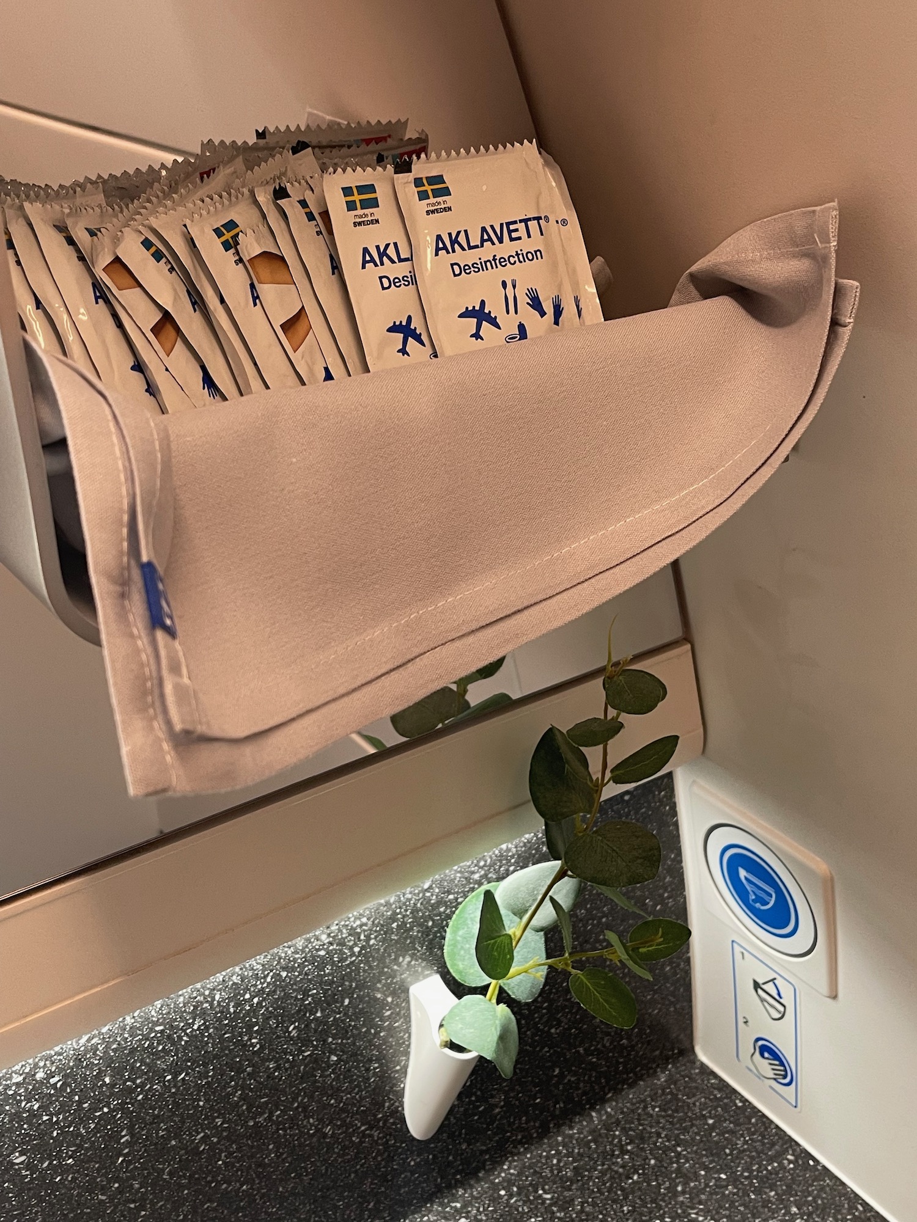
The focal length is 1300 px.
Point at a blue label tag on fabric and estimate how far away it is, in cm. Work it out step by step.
Location: (158, 599)
Edge pixels: (144, 559), (170, 635)
Apparent size = √((170 - 144)² + (635 - 559)²) = 80 px
Actual size ≈ 2.5 cm
Distance from the camera = focal length × actual size / apparent size = 1300 × 2.5 / 80 = 40.6 cm
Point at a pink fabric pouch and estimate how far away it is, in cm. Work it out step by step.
Location: (384, 522)
Edge pixels: (103, 644), (848, 326)
Apparent size = √((848 - 103)² + (644 - 326)²) = 810 px
Actual size ≈ 29.8 cm
Distance from the camera = focal length × actual size / apparent size = 1300 × 29.8 / 810 = 47.8 cm
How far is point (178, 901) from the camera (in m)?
0.676
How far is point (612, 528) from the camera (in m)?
0.518
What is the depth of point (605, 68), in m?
0.643
